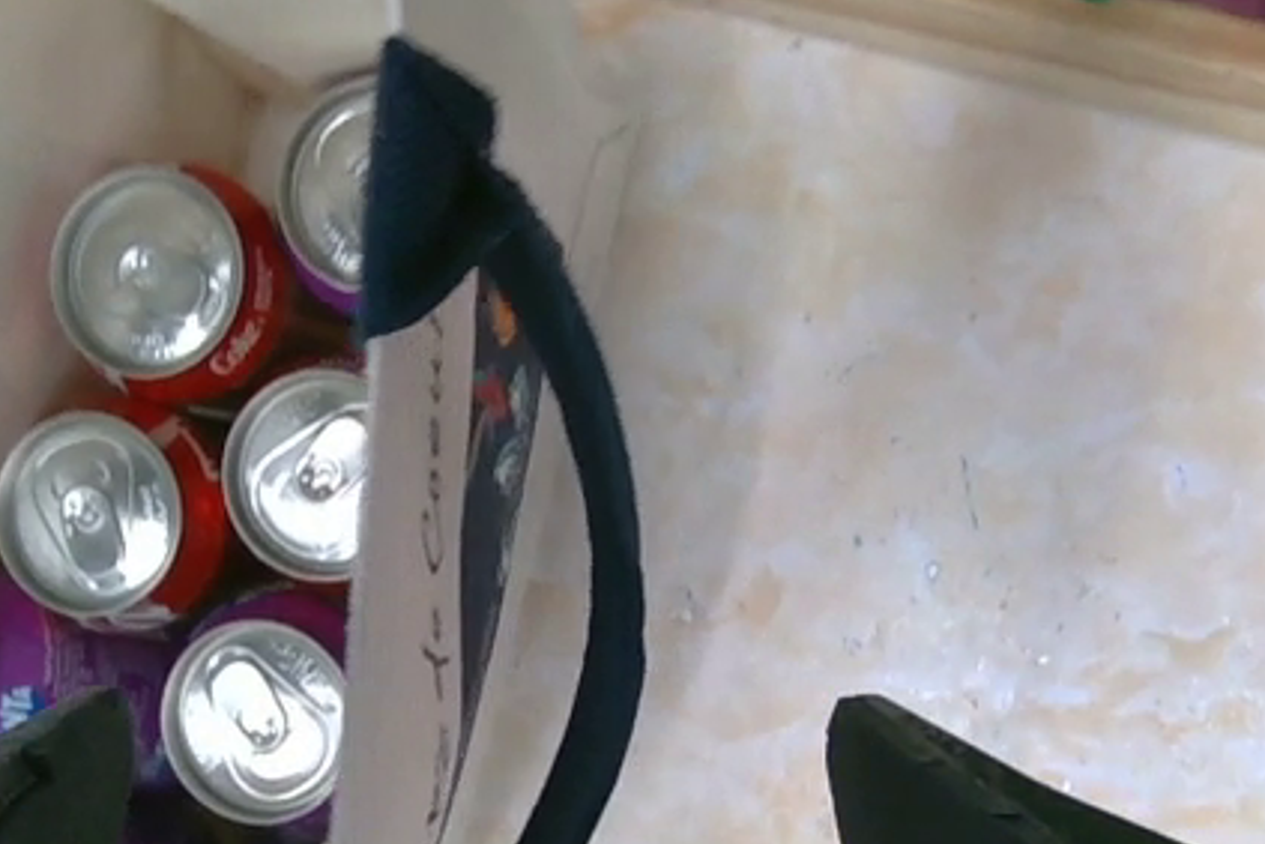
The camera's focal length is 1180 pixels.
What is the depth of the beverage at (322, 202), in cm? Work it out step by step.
Real size ≈ 5.1 cm
Edge pixels: (315, 295), (332, 89)
Apparent size = sqrt((332 - 315)^2 + (295 - 89)^2) = 207 px
Depth = focal length * real size / apparent size = 1180 * 5.1 / 207 = 29.1 cm
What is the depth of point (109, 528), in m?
0.31
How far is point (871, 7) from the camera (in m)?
0.35
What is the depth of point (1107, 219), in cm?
37.5
